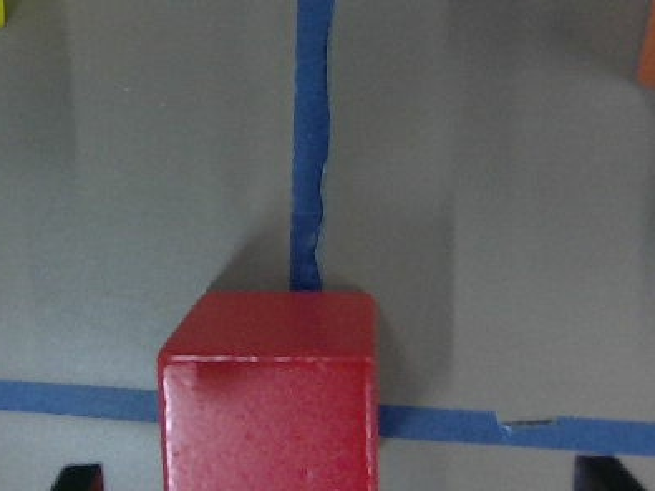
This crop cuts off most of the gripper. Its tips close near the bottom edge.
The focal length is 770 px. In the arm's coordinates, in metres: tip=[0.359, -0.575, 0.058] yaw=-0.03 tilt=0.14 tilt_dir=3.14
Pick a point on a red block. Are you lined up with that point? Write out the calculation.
Red block: pixel (274, 418)
Spot straight below the gripper: (338, 456)
Gap right in the image ≈ -0.014 m
Gap up in the image ≈ 0.009 m
Image right, in the arm's axes = (cos(yaw), sin(yaw)) = (cos(-0.03), sin(-0.03)) = (1.000, -0.030)
Image up, in the arm's axes = (-sin(yaw), cos(yaw)) = (0.030, 1.000)
Move = gap right * image right + gap up * image up = -0.014 * (1.000, -0.030) + 0.009 * (0.030, 1.000) = (-0.014, 0.009) m
Target = tip + move = (0.359, -0.575) + (-0.014, 0.009) = (0.345, -0.566) m
Length of the move = sqrt((-0.014)^2 + 0.009^2) = 0.017 m
Lined up (within 0.02 m)? 0.017 < 0.02, so yes
